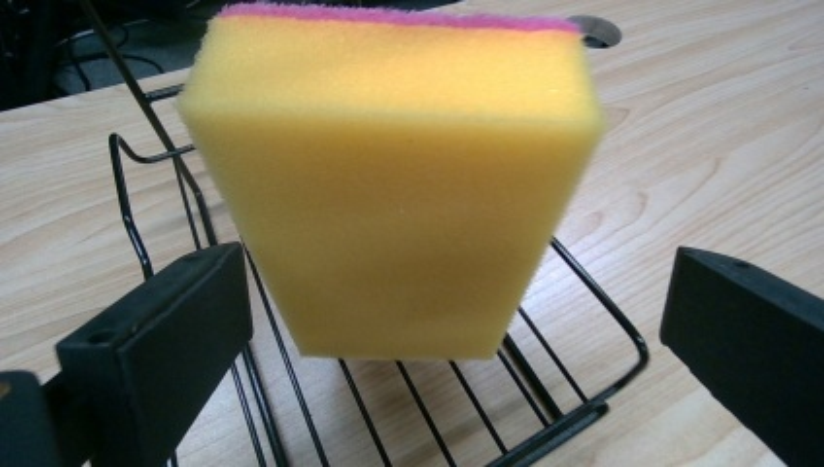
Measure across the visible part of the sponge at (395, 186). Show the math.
Actual size: about 6.7 cm
Edges: (212, 177), (569, 195)
Size in pixels = sqrt((569 - 212)^2 + (195 - 177)^2) = 357 px
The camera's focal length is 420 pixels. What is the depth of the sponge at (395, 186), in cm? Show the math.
Depth = focal length * actual size / size in pixels = 420 * 6.7 / 357 = 7.9 cm
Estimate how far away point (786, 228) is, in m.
0.23
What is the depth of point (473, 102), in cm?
6.9
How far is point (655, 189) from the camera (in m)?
0.25
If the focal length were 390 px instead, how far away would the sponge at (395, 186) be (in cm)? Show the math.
Depth = focal length * actual size / size in pixels = 390 * 6.7 / 357 = 7.3 cm
